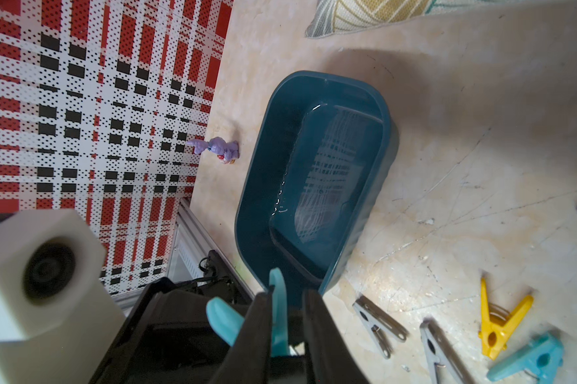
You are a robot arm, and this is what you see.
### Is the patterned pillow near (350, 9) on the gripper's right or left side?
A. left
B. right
B

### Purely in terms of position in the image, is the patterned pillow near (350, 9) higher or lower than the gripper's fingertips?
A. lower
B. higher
B

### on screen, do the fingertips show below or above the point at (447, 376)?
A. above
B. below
A

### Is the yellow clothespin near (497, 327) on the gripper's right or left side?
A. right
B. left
A

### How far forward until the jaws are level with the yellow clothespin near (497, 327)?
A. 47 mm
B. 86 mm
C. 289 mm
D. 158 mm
A

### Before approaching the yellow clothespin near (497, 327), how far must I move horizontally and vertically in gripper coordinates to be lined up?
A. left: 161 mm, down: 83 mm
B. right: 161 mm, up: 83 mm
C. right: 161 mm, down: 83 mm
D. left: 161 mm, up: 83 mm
C

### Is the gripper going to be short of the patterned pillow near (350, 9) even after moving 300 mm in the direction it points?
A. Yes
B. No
B

